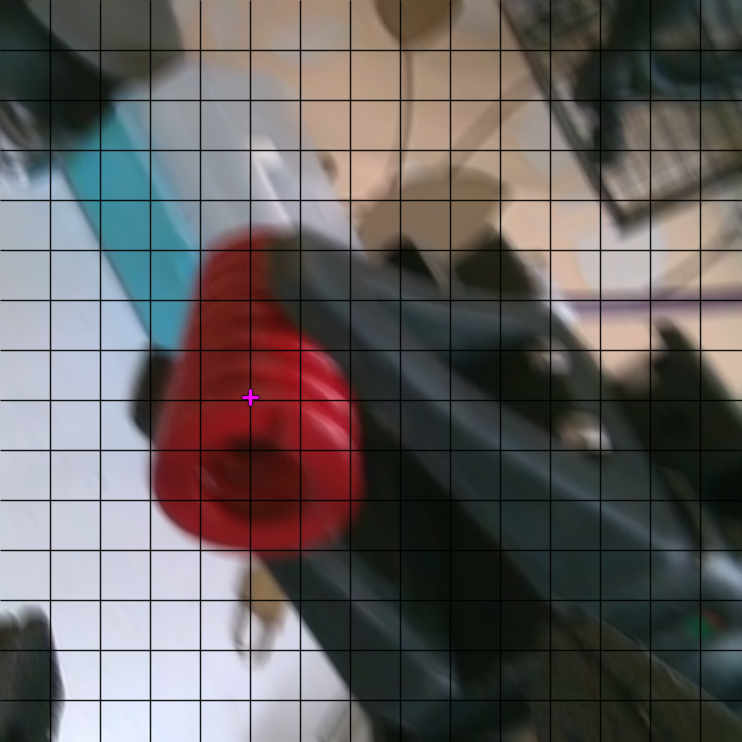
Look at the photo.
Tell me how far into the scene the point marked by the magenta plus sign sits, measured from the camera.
4 inches.
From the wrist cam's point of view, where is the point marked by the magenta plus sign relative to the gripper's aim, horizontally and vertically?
Jog 0 inches to the left and 1 inch up.
